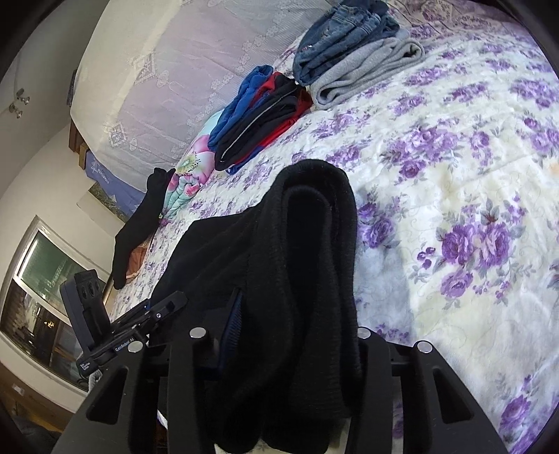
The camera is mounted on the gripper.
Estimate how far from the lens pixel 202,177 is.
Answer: Approximately 61.9 cm.
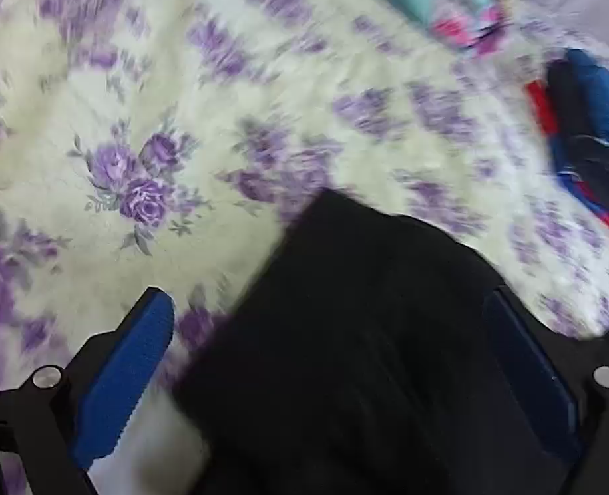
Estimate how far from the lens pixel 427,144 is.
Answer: Approximately 25.8 cm.
